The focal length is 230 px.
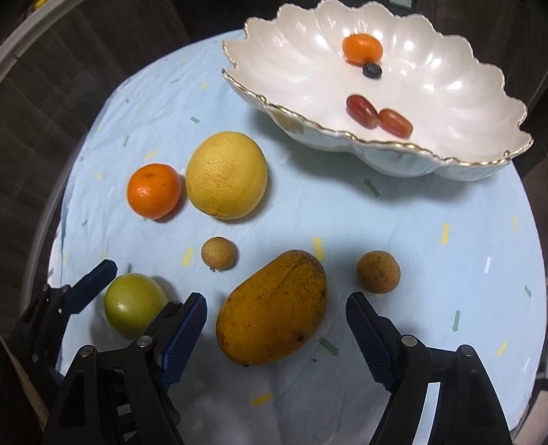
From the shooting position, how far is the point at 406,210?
0.463ft

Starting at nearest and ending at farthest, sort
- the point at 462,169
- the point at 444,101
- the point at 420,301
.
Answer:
the point at 462,169
the point at 420,301
the point at 444,101

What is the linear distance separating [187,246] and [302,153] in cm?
11.5

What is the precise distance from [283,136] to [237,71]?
68 millimetres

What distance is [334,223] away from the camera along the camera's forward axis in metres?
0.149

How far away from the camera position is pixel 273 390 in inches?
4.52

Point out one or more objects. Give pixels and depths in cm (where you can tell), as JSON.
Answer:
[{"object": "yellow mango", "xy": [272, 307], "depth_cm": 10.5}, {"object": "white scalloped bowl", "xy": [455, 104]}, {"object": "dark berry", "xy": [372, 70], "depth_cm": 17.7}, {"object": "small mandarin", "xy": [362, 49]}]

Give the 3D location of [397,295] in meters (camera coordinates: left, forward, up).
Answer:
(-0.079, 0.123, -0.046)

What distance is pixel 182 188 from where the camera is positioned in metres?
0.182

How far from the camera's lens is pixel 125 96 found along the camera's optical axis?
0.901 feet

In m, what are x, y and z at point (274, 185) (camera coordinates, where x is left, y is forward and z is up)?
(0.000, 0.167, 0.028)

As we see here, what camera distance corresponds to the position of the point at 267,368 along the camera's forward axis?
12.1 centimetres

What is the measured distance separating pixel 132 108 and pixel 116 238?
206 mm

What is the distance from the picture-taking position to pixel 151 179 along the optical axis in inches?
5.90

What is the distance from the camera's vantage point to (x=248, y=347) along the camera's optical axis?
0.327 ft

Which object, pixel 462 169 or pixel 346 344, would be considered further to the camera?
pixel 346 344

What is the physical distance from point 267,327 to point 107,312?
0.355ft

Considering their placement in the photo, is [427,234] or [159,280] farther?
[159,280]
